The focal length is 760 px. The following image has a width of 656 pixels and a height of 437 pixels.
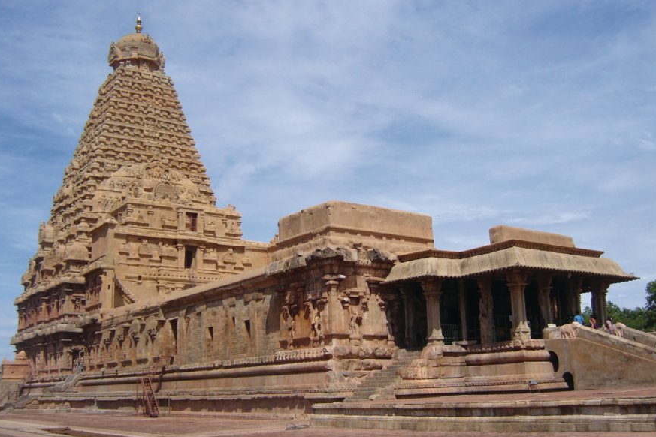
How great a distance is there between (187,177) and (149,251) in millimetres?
12340

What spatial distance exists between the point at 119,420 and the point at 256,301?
7.86 meters

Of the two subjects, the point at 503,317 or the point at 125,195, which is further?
the point at 125,195

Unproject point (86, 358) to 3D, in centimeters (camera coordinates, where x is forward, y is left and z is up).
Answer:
(4756, 1510, -877)

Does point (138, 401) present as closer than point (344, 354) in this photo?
No

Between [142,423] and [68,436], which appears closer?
[68,436]

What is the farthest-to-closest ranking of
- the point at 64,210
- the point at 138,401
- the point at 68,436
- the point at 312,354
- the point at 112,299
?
1. the point at 64,210
2. the point at 112,299
3. the point at 138,401
4. the point at 312,354
5. the point at 68,436

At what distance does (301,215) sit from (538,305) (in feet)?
29.5

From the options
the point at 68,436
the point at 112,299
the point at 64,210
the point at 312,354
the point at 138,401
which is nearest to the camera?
the point at 68,436

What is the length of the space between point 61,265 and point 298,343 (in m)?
34.9

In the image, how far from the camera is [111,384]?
136 ft

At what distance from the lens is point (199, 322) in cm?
3397

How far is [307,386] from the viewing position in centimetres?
2529

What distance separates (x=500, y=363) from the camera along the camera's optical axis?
76.6 ft

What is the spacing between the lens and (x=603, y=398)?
14.8m

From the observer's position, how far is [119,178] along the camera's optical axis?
2348 inches

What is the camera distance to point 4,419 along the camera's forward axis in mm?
34623

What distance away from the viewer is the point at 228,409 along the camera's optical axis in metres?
29.9

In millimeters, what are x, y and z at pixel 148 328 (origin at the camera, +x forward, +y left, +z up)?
(38343, 9064, -5557)

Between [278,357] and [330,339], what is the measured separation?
2.91 m

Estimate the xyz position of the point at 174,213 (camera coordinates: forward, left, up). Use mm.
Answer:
(52099, 10511, 334)

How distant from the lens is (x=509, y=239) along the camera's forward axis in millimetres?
24731

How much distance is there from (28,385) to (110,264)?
12.7 m
